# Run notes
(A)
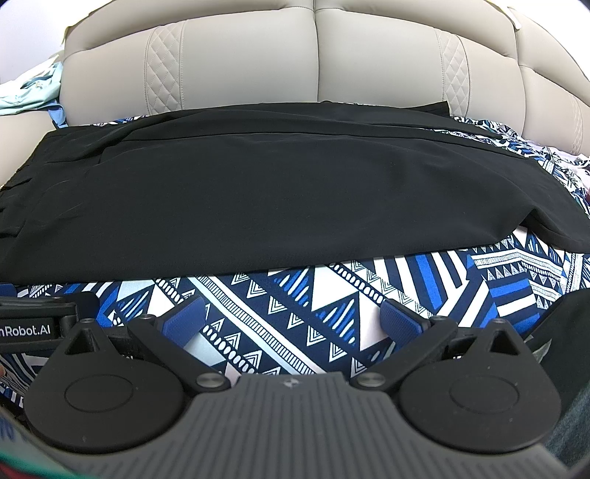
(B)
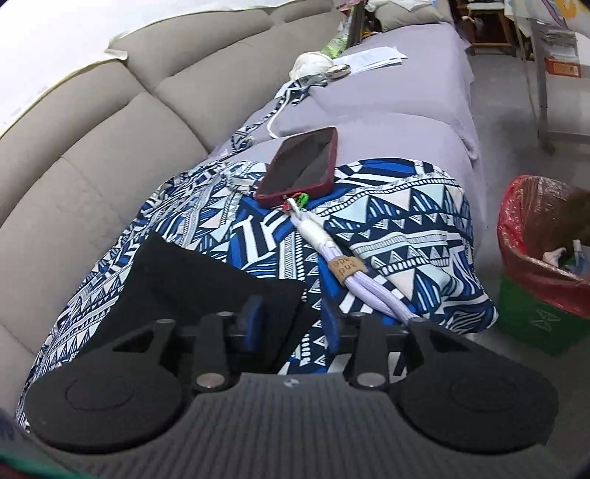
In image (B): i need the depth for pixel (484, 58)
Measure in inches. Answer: 63.8 in
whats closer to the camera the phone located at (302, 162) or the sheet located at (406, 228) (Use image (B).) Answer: The sheet
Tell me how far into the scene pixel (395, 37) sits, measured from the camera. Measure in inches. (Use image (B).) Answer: 32.3 in
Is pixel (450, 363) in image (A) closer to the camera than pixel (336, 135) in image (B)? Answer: Yes
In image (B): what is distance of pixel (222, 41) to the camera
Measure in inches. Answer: 28.9 in
